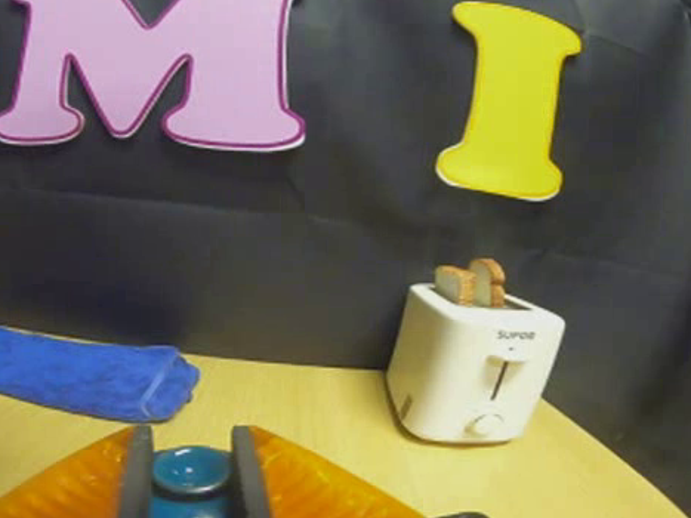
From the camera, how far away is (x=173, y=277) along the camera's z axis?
0.497m

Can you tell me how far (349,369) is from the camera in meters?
0.569

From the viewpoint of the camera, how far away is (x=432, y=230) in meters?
0.532

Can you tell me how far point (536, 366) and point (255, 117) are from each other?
1.311 ft

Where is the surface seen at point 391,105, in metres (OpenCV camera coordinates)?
(0.065, -0.195, 0.484)

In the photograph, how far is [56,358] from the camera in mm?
410

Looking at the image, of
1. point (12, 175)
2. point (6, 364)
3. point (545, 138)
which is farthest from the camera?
point (545, 138)

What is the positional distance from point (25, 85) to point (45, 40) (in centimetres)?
6.9

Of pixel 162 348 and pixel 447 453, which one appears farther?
pixel 162 348

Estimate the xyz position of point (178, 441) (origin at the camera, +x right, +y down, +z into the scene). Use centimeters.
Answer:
(-12.7, 17.1, 32.0)

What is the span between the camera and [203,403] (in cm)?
40.5

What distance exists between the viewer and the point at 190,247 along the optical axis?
1.608 feet

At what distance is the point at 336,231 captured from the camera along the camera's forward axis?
514 millimetres

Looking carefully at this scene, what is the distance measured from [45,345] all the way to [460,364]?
0.463 metres

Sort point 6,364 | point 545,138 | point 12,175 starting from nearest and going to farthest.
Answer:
point 6,364
point 12,175
point 545,138

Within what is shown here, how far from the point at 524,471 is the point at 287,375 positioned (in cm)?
31.7

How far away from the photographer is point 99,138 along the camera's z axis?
1.415 ft

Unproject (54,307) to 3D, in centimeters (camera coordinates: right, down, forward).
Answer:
(-36.4, 6.8, 47.8)

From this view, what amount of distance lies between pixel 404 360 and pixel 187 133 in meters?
0.364

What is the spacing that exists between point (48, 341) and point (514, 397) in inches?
20.85

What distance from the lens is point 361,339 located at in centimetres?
55.8

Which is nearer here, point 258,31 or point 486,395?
point 486,395

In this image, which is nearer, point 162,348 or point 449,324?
point 449,324
